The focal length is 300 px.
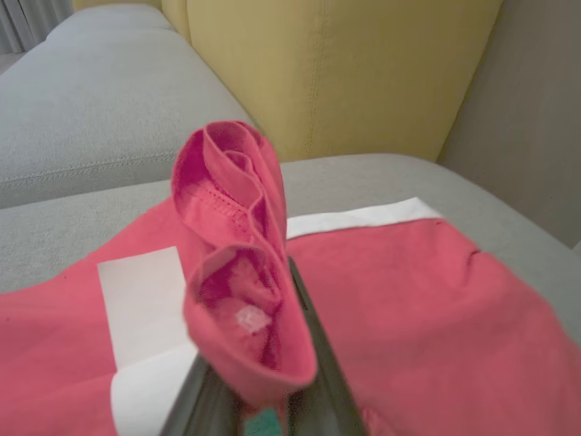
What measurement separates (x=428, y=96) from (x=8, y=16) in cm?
351.2

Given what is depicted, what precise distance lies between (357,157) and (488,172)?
0.267 meters

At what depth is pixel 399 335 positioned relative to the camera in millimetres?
133

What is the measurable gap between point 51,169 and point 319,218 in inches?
15.33

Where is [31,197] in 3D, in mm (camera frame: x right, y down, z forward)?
(-343, -29, 364)

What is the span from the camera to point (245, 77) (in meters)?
0.612

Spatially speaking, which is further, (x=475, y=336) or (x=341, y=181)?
(x=341, y=181)

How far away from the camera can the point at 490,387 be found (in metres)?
0.125

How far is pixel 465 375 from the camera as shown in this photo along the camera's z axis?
12.7 cm

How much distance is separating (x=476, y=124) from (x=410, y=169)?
238mm

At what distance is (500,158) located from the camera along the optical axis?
500 mm

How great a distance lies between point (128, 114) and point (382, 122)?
39.4 centimetres

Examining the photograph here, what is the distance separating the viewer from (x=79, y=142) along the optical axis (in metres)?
0.402

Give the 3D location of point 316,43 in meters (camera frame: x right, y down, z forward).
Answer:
(0.031, -0.218, 0.395)

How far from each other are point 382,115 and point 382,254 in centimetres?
34.3

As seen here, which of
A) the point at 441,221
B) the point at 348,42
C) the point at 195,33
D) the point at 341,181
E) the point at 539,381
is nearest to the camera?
the point at 539,381

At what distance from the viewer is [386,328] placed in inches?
5.29

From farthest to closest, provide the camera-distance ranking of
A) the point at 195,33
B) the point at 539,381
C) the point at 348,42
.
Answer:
the point at 195,33 → the point at 348,42 → the point at 539,381

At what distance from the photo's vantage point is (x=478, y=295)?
0.158 metres

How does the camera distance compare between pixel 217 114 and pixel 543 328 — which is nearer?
pixel 543 328

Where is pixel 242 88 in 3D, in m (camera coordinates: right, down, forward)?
(-0.101, -0.270, 0.637)

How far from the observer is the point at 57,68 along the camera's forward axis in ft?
2.144

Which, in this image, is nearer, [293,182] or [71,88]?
[293,182]
